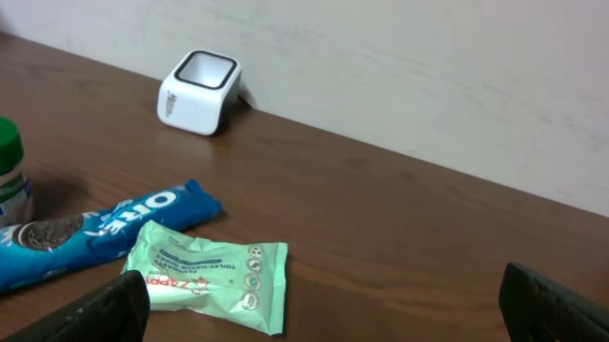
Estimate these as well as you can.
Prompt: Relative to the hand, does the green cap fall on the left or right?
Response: left

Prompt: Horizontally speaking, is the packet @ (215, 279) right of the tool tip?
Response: No.

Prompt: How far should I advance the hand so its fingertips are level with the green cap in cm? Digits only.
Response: 15.7

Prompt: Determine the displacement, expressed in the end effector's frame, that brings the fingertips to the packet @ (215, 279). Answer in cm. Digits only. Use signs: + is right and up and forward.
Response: -7.7, -10.8, 12.9

